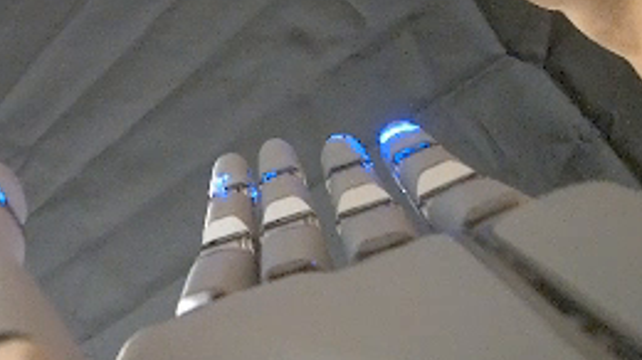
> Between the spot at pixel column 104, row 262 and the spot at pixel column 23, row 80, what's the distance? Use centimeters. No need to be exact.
29 centimeters
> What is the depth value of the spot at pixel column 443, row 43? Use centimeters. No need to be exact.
66 centimeters
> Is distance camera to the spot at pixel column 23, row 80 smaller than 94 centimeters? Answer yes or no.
Yes
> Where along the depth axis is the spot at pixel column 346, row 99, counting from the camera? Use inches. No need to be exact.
27 inches
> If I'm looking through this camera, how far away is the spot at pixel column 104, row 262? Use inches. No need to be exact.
30 inches
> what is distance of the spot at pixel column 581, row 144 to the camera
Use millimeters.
666 millimeters
